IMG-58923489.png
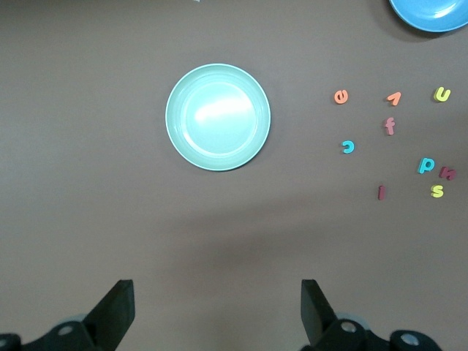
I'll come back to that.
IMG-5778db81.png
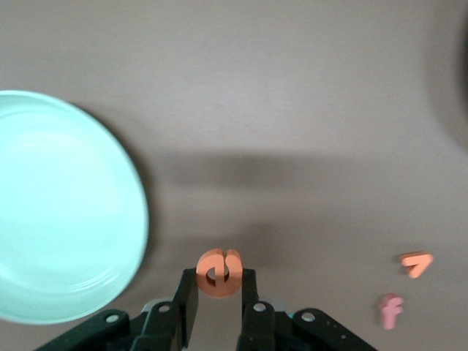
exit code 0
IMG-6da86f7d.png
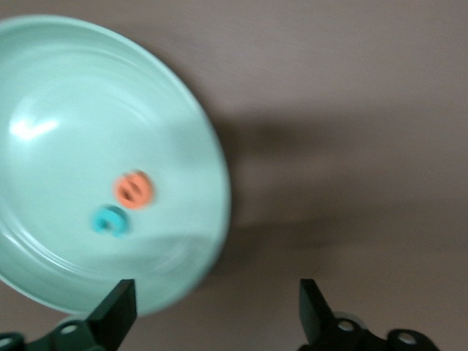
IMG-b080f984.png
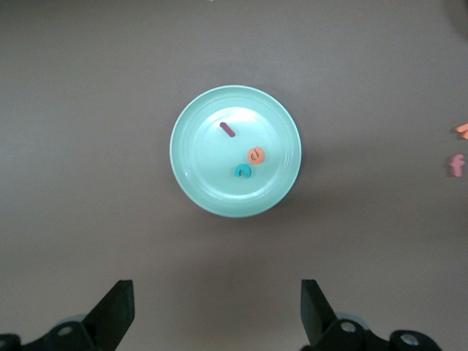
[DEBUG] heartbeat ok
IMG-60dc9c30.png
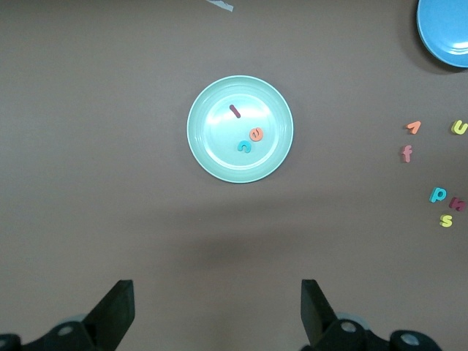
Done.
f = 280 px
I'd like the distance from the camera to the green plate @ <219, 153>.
54.7 cm
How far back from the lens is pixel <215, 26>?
53.0 cm
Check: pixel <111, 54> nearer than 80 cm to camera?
yes
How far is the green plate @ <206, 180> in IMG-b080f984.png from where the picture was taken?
45.2 cm
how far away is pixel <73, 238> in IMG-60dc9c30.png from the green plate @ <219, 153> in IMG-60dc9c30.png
34.3 cm
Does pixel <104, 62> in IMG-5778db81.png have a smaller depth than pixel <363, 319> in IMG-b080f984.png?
yes
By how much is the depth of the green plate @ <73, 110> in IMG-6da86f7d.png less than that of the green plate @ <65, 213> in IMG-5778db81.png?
6.5 cm
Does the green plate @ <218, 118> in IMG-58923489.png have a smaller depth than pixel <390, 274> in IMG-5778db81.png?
no
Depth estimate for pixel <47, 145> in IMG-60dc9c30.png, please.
55.1 cm
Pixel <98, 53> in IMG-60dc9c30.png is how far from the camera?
53.3 cm
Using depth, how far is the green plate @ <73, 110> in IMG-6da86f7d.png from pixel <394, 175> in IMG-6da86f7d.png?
21.3 cm
